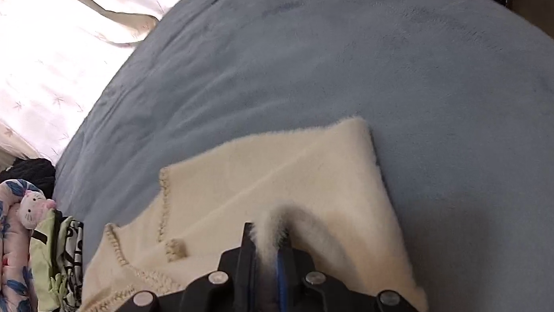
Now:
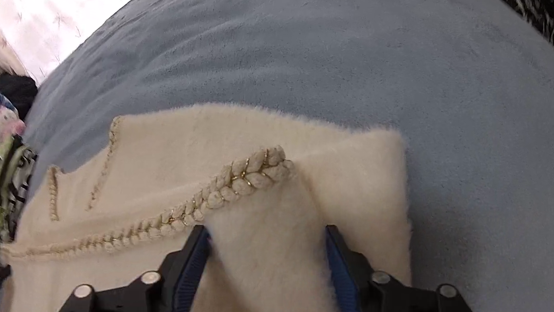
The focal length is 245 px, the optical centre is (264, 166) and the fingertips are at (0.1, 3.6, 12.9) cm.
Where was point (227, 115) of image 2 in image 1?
[249, 143]
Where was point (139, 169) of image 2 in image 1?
[197, 199]
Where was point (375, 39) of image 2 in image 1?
[334, 59]
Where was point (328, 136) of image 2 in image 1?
[318, 136]
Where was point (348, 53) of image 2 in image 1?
[318, 76]
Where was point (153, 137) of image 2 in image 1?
[200, 174]
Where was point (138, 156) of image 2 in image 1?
[192, 190]
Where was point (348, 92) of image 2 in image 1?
[325, 105]
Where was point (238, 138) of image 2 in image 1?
[261, 155]
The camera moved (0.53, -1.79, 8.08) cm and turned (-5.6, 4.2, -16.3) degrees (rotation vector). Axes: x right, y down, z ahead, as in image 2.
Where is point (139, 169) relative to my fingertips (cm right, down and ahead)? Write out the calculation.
Match in image 1: (197, 199)
Lens distortion: too large to triangulate
Depth by eye ≈ 19.2 cm
Right of the camera ≈ -10.8 cm
Down from the camera ≈ 0.3 cm
Offset = (right, down, depth) - fingertips = (-10.8, 0.3, 19.2) - (0.1, 3.6, 12.9) = (-10.9, -3.3, 6.3) cm
Would closing now pinch that exact spot? no
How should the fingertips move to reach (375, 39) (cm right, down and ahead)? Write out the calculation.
Match in image 1: (334, 59)
Lens distortion: too large to triangulate
Depth by eye ≈ 16.8 cm
Right of the camera ≈ 9.2 cm
Down from the camera ≈ -10.5 cm
Offset = (right, down, depth) - fingertips = (9.2, -10.5, 16.8) - (0.1, 3.6, 12.9) = (9.1, -14.1, 3.9) cm
Would closing now pinch that exact spot? no
